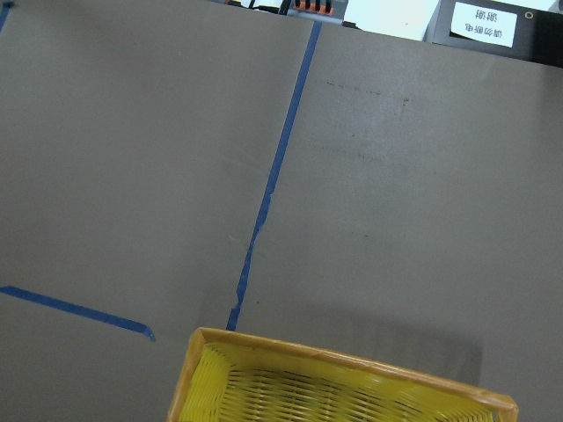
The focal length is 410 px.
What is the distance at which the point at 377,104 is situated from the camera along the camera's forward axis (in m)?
0.477

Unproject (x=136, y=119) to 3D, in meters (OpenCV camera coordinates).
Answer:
(-0.176, -0.109, 0.490)

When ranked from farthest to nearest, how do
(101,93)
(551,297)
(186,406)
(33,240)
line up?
1. (101,93)
2. (33,240)
3. (551,297)
4. (186,406)

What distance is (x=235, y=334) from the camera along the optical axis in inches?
14.36

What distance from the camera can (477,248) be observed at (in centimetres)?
43.6

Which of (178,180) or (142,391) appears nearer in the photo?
(142,391)

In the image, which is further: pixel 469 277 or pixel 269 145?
pixel 269 145

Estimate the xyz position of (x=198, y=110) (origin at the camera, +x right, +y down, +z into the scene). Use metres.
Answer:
(-0.101, -0.119, 0.488)

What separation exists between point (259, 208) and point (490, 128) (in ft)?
0.916

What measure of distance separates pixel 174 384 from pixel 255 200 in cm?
21.2

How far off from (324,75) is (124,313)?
35.6 cm

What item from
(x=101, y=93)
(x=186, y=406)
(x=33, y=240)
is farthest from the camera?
(x=101, y=93)

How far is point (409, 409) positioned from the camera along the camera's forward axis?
394 mm

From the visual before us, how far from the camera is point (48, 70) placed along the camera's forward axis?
511 mm

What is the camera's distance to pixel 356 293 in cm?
43.3

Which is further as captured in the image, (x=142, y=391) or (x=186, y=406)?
(x=142, y=391)

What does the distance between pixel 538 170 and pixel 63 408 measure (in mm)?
572

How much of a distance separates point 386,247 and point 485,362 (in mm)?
150

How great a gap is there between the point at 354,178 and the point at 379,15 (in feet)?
0.974

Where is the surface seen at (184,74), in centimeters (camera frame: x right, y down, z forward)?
(-12.1, -16.7, 50.0)

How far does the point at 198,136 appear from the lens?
48.1cm

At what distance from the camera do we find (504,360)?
41.1cm

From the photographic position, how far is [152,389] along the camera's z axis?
423mm
